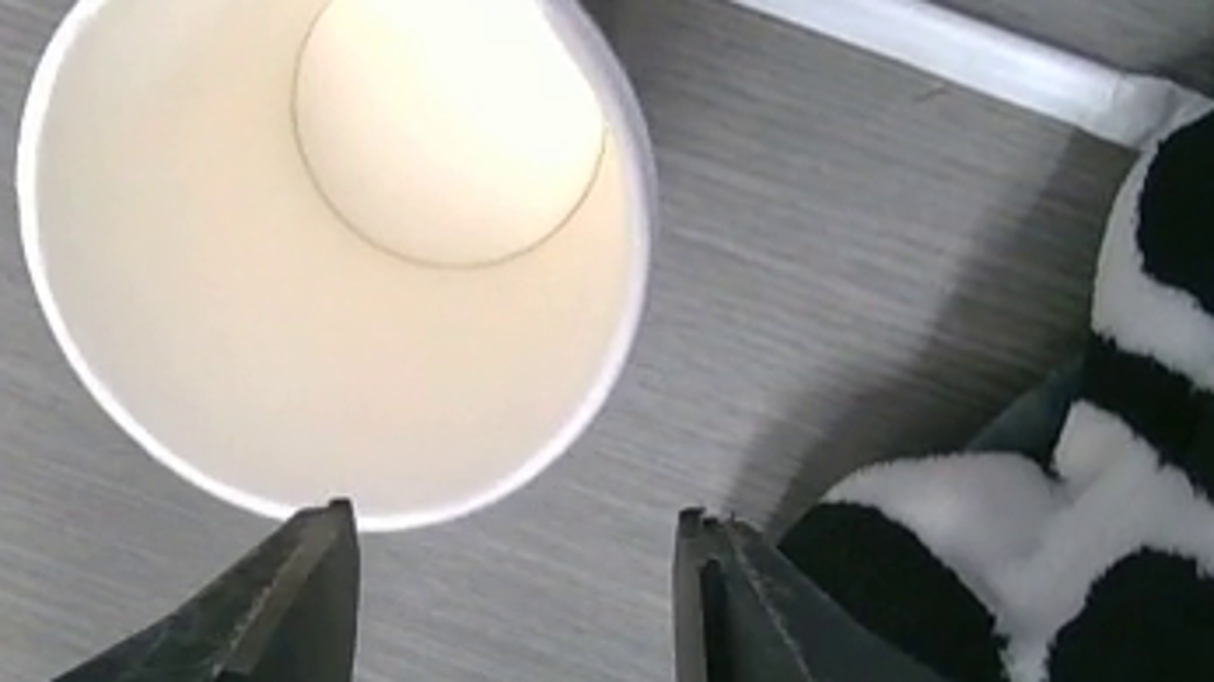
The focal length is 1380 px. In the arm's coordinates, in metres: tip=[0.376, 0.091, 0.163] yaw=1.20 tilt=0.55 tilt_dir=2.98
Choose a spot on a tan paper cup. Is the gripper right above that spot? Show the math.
Tan paper cup: at (341, 169)
Spot straight below the gripper: (564, 399)
Error right in the picture ≈ -0.056 m
Error up in the picture ≈ 0.014 m
Picture right, in the arm's axes = (cos(yaw), sin(yaw)) = (cos(1.20), sin(1.20)) = (0.362, 0.932)
Picture up, in the arm's axes = (-sin(yaw), cos(yaw)) = (-0.932, 0.362)
Move = error right · picture right + error up · picture up = -0.056 · (0.362, 0.932) + 0.014 · (-0.932, 0.362) = (-0.033, -0.047) m
Target = tip + move = (0.376, 0.091) + (-0.033, -0.047) = (0.343, 0.044) m
Distance to move = √((-0.033)² + (-0.047)²) = 0.057 m
Lined up (within 0.02 m)? 0.057 ≥ 0.02, so no
